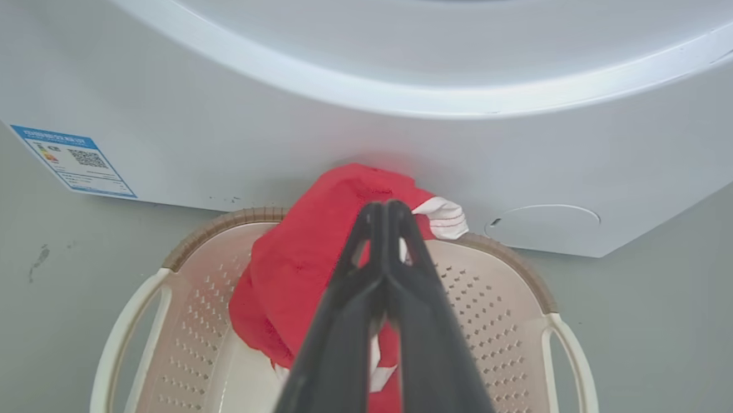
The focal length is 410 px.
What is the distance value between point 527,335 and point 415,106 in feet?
0.679

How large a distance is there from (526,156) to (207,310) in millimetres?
305

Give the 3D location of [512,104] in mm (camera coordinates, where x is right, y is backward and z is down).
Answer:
(102, -277, -71)

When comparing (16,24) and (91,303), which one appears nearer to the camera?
(16,24)

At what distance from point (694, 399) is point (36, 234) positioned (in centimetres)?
74.9

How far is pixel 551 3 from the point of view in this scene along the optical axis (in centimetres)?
22.1

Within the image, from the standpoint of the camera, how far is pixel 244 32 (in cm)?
26.4

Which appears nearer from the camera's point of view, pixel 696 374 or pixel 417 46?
pixel 417 46

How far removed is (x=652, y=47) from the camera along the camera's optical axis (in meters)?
0.233

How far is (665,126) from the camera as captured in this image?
26.4cm

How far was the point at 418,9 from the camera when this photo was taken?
0.236m

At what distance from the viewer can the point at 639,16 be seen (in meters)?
0.220

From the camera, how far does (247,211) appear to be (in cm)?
33.2

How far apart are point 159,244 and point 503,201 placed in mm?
361

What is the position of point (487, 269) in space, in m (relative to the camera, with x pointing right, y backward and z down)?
(0.104, -0.348, 0.054)

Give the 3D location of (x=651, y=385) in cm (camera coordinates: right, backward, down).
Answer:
(32.5, -44.7, 20.5)

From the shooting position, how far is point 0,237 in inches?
17.35

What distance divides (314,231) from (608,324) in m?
0.390

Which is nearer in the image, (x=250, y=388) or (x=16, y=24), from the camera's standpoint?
(x=16, y=24)

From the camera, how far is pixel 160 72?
0.919ft

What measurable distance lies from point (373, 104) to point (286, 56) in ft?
0.219
